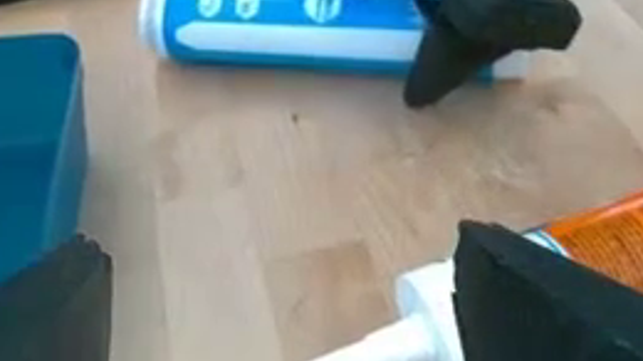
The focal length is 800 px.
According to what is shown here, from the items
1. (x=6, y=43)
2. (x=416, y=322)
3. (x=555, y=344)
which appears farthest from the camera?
(x=6, y=43)

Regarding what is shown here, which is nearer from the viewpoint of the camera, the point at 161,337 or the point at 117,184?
the point at 161,337

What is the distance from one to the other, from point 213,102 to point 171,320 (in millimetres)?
146

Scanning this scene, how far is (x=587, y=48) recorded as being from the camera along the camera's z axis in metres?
0.460

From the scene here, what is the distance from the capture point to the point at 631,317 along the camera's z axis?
0.081m

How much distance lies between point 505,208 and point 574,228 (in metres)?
0.070

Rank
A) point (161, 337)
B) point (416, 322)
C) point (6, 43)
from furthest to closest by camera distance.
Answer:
point (6, 43) > point (161, 337) > point (416, 322)

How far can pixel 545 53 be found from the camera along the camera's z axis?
18.11 inches

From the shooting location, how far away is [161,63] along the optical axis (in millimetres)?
485

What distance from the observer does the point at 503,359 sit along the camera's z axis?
3.78 inches

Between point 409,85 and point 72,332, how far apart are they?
34.7 centimetres

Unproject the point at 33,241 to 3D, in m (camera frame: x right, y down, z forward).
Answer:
(-0.144, 0.031, 0.387)

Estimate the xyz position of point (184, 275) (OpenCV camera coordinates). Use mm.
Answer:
(-64, 44, 371)

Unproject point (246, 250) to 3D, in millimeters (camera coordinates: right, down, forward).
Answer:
(-36, 32, 378)

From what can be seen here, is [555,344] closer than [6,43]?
Yes

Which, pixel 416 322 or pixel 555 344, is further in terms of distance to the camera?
pixel 416 322

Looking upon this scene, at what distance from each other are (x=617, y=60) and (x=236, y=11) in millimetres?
206

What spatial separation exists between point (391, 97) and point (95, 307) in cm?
36.5

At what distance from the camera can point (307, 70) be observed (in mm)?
466

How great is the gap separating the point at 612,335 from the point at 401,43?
0.360 metres

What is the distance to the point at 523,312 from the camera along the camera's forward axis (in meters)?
0.091

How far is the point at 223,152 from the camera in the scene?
42.6cm

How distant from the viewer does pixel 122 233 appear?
0.390 metres
